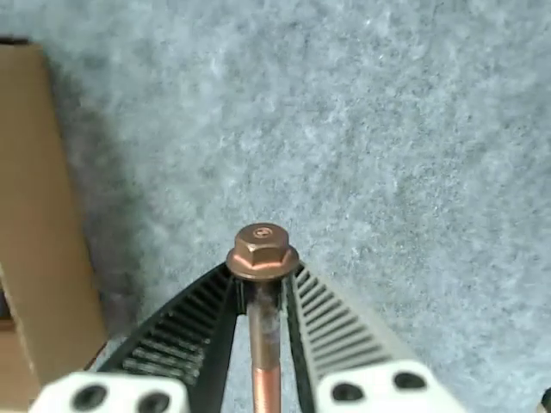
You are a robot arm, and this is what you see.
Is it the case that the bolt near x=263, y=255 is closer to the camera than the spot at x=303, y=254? yes
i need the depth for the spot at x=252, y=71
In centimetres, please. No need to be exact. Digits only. 15
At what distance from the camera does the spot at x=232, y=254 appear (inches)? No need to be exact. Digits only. 5
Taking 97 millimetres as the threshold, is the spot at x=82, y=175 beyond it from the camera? yes
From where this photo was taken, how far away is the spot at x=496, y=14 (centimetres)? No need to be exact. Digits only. 13
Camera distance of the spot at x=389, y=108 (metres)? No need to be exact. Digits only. 0.15
